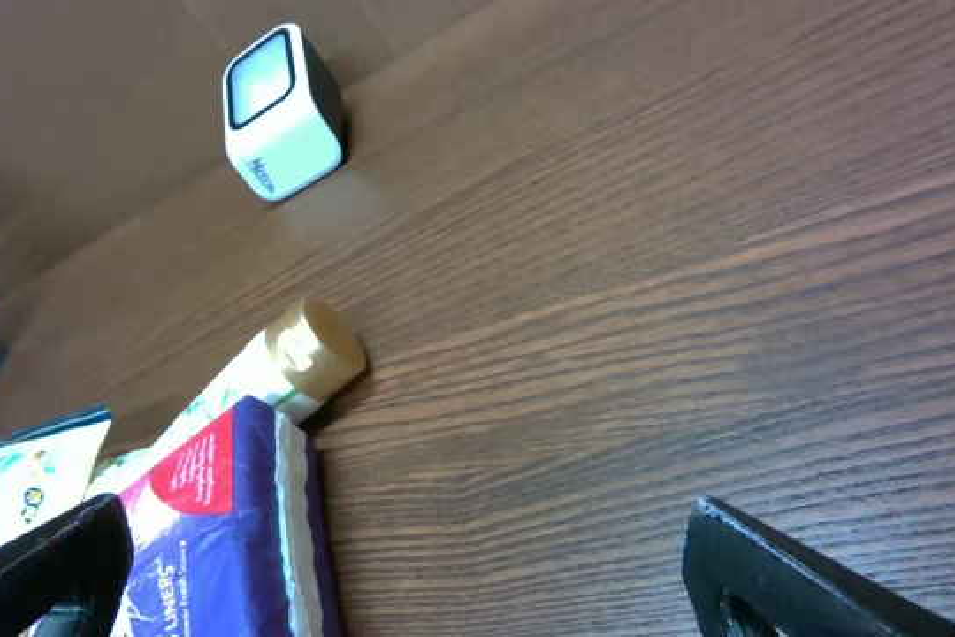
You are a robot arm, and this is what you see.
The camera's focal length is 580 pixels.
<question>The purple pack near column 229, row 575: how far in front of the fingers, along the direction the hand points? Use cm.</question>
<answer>6.5 centimetres</answer>
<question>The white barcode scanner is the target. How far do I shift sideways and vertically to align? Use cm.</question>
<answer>9.3 centimetres left, 3.0 centimetres up</answer>
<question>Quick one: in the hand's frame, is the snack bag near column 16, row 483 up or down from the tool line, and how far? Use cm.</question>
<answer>14.7 centimetres down</answer>
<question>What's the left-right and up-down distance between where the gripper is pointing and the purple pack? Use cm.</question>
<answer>5.8 centimetres left, 8.6 centimetres down</answer>
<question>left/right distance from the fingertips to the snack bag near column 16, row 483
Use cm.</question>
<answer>21.8 centimetres left</answer>
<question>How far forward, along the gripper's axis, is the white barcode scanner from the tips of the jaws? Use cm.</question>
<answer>39.0 centimetres</answer>
